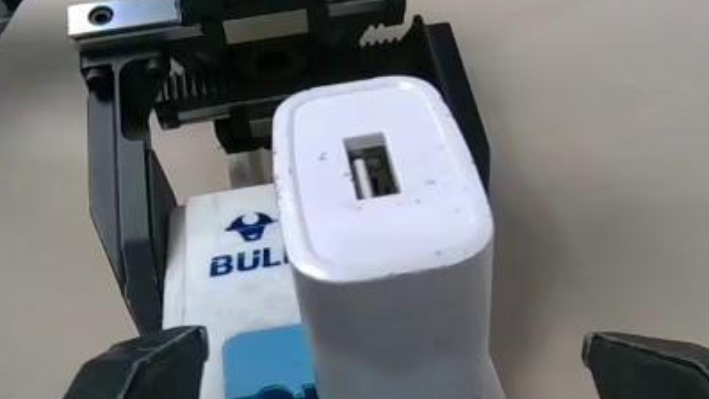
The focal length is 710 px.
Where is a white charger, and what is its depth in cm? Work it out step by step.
Pixel: (382, 200)
Endpoints: (299, 304), (491, 263)
Size in the image = √((491 - 299)² + (304 - 263)²) = 196 px
True size ≈ 2.2 cm
Depth = focal length × true size / size in the image = 710 × 2.2 / 196 = 8.0 cm
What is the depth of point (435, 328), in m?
0.08
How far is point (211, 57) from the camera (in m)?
0.16
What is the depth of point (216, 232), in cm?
14.3
